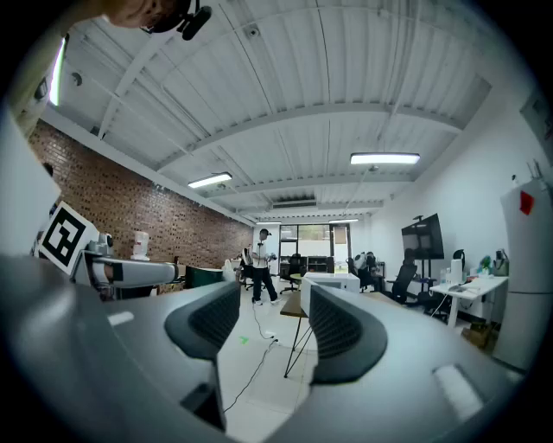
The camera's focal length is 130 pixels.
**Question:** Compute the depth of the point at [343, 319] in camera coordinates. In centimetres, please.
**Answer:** 5.4 cm.

